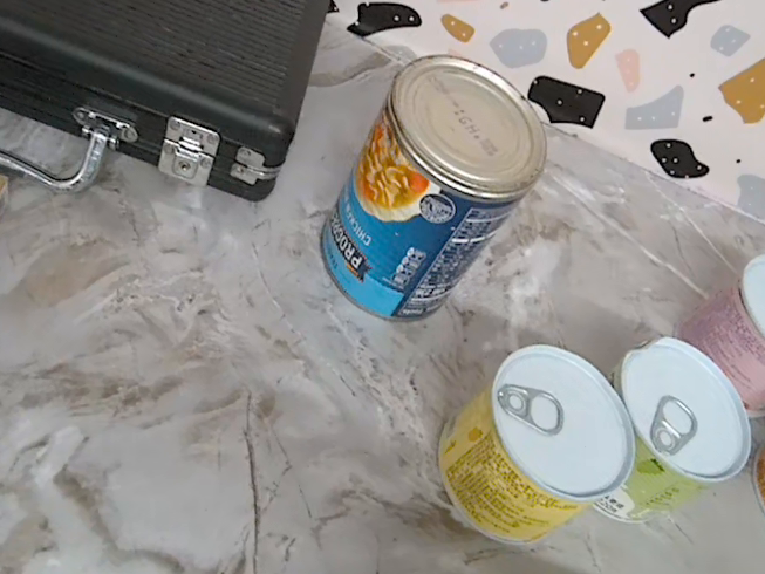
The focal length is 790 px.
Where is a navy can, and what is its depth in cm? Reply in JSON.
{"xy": [459, 144], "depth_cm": 37.8}
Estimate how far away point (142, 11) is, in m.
0.426
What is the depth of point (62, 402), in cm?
37.0
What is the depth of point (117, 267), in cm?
41.4
